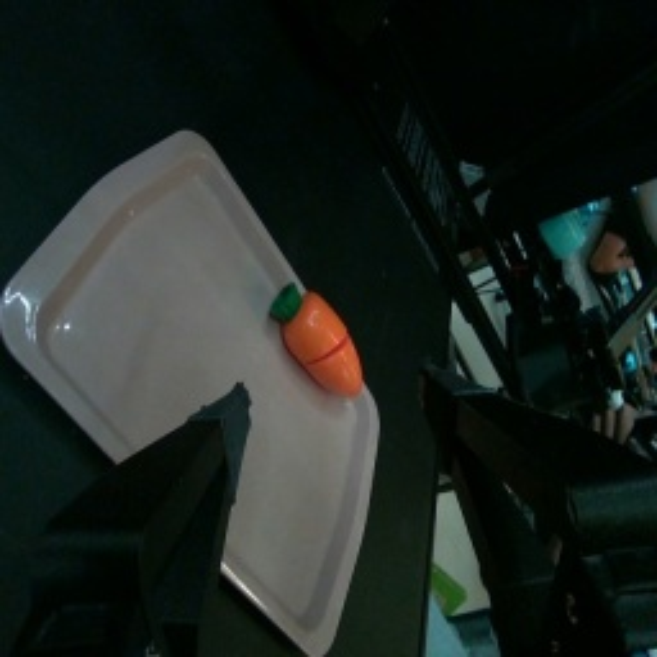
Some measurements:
Pixel [239, 296] vs the pink tray near [129, 309]: is the first one farther from the camera? (Y/N)
Y.
Pixel [391, 270] vs pixel [224, 288]: is the first one farther from the camera? (Y/N)
Y.
Pixel [191, 314] vs the toy carrot near [322, 340]: is the first one farther from the camera? (Y/N)
N.
Pixel [52, 293] vs pixel [327, 96]: is the first one farther from the camera? (Y/N)
N.
How far away does pixel [296, 247] sit from the point where this was shot, in mm? No need to be exact. Number only.
372
